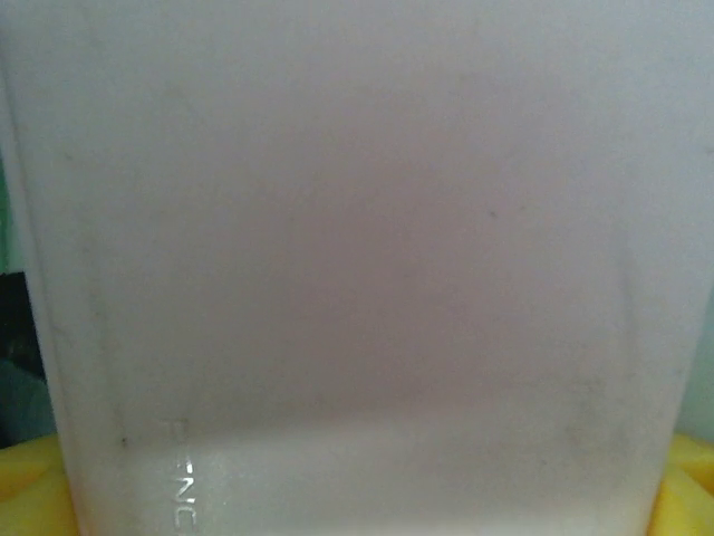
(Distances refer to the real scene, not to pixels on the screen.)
Point x=403, y=17 and point x=627, y=327 sit about 56 mm from each other.
The distance of point x=278, y=333 from point x=219, y=383 is about 11 mm.
The range from the camera to point x=403, y=17 is 54 mm.
